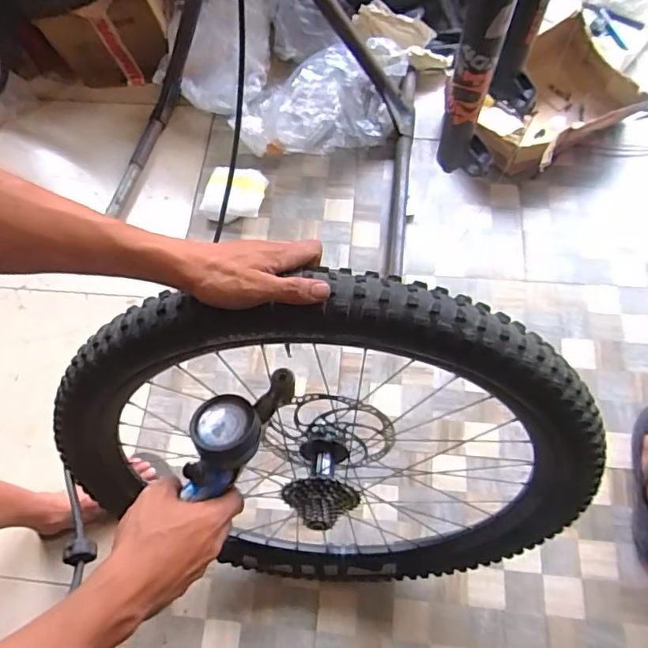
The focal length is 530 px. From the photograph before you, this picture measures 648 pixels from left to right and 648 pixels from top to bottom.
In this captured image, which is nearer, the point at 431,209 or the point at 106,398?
the point at 106,398

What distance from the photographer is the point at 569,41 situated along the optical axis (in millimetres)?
1333

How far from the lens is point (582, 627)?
0.930 metres

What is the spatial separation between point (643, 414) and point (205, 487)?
0.933 meters

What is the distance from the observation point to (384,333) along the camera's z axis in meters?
0.473

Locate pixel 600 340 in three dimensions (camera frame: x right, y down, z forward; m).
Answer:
(0.592, 0.036, 1.135)

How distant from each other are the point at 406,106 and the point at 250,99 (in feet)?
1.341

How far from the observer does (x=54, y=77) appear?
58.86 inches

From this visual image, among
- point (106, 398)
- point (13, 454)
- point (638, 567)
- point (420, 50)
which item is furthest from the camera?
point (420, 50)

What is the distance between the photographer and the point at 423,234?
4.097 feet

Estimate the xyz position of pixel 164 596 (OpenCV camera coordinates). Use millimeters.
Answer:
(-125, 214, 417)

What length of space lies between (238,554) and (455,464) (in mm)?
435

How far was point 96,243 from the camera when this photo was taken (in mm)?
397

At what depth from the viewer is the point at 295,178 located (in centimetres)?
134.4

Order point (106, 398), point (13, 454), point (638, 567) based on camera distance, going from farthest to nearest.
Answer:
point (13, 454) → point (638, 567) → point (106, 398)

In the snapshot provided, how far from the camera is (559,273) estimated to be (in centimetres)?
120.3

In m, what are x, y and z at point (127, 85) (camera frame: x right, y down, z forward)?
(-0.556, -0.675, 1.501)

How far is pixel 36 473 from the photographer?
1078mm

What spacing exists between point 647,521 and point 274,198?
104.1cm

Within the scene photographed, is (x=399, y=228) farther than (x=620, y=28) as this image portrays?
No

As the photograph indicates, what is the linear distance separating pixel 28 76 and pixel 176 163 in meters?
0.516

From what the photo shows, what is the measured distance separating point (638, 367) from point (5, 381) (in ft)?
4.477

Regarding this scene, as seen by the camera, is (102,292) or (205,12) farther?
(205,12)
